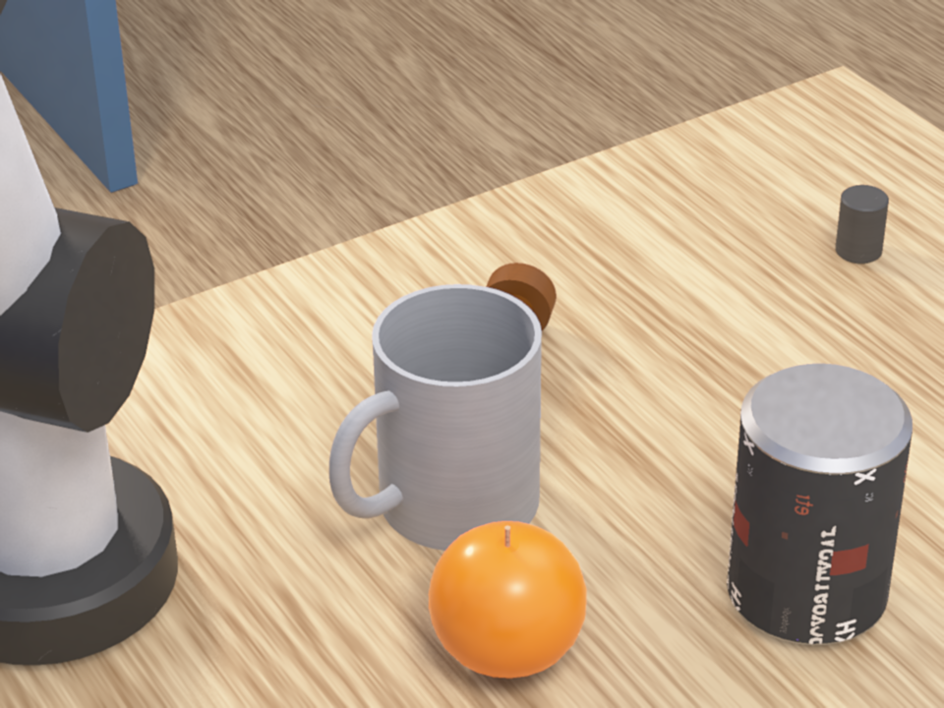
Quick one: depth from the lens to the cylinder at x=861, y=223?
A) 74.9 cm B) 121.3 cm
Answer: B
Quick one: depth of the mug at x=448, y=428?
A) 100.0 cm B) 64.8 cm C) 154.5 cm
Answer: A
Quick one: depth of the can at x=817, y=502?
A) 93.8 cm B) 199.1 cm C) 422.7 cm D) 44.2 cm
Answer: A
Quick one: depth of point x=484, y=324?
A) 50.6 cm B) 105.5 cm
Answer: B
